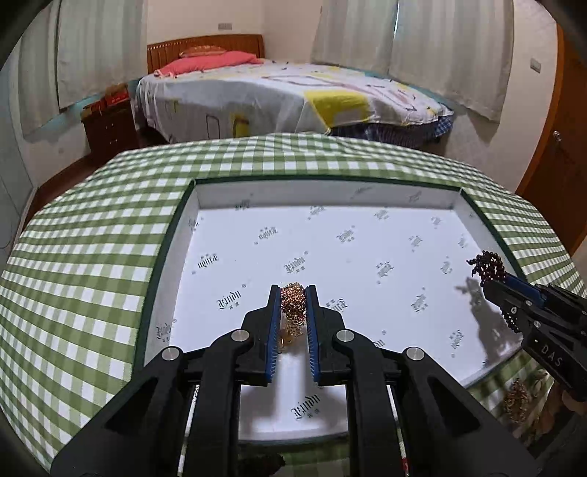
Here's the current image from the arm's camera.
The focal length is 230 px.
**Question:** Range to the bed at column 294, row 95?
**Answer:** Roughly 41 cm

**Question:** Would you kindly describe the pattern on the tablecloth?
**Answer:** The tablecloth has a green and white checked pattern.

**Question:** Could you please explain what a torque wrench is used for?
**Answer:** A torque wrench is used to tighten bolts or nuts to a specific tightness.

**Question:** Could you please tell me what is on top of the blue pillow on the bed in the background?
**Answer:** The pillow on the bed is actually red rather than blue.

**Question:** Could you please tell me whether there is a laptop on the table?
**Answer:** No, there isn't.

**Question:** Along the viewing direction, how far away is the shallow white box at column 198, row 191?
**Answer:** Roughly 21 cm

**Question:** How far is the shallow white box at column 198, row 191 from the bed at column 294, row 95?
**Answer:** Roughly 34 cm

